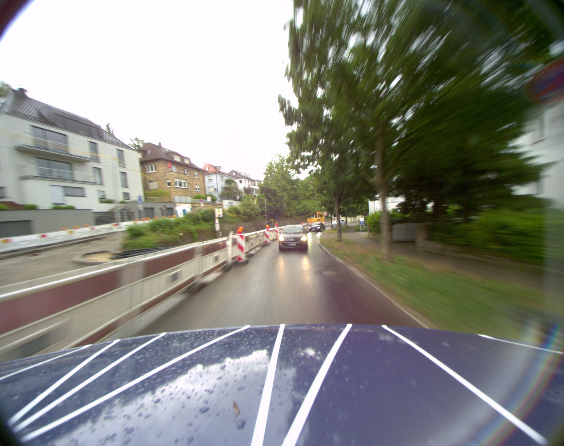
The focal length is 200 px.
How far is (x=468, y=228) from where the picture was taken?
24.3ft

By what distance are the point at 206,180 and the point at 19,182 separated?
35.8 meters

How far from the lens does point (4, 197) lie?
63.8 ft

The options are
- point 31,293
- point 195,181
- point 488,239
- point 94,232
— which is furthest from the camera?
point 195,181

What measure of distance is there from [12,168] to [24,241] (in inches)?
354

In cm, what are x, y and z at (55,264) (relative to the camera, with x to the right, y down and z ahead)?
(-1353, 231, 1176)

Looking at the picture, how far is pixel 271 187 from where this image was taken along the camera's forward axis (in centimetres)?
3804

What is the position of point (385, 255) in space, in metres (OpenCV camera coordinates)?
(3.12, 0.90, 6.02)

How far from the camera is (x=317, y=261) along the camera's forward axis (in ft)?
27.7

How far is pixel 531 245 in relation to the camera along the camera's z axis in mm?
5285

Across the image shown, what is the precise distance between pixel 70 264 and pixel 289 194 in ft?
131

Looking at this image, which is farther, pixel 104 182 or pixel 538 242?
pixel 104 182

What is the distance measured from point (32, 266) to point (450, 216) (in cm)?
2553

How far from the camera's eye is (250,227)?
32049 mm

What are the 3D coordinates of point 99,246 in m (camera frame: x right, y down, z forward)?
(-15.55, 1.77, 16.77)

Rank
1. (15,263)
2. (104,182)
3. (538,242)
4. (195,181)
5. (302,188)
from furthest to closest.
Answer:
(302,188), (195,181), (104,182), (15,263), (538,242)

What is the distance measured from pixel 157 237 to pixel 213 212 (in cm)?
917

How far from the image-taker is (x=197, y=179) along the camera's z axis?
4437 cm

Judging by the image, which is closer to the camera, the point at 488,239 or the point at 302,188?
the point at 488,239

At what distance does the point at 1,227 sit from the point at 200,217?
14.7 metres

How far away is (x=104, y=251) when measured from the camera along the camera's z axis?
13.2 metres

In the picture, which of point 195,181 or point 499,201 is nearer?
point 499,201

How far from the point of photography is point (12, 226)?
16243mm
